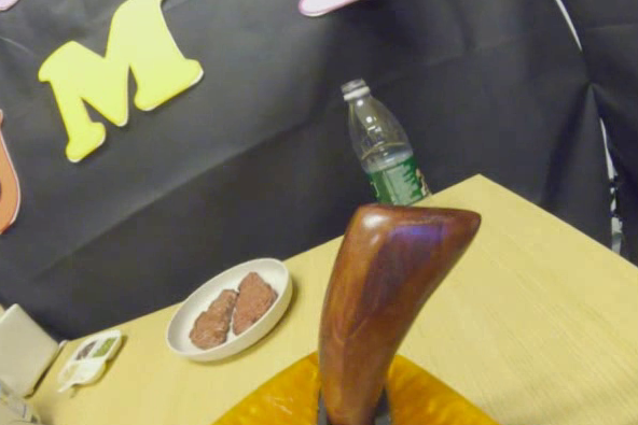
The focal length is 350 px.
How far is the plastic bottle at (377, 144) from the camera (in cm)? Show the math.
Physical size ≈ 6.2 cm
Edges: (356, 154), (405, 132)
Size in pixels = √((405 − 356)² + (154 − 132)²) = 54 px
Depth = focal length × physical size ÷ size in pixels = 350 × 6.2 ÷ 54 = 40.2 cm
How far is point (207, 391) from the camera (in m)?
0.305
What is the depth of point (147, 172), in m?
0.583
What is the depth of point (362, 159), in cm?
38.9
